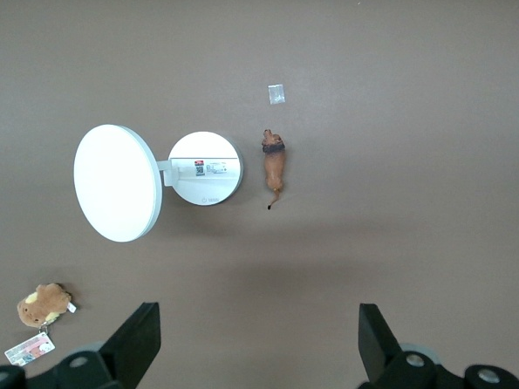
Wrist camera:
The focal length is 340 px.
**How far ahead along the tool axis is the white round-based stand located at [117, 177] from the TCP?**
Around 0.168 m forward.

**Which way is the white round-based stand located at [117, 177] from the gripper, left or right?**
From what I can see, left.

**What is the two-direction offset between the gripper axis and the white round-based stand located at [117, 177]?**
The gripper should go 0.150 m left and 0.054 m up.

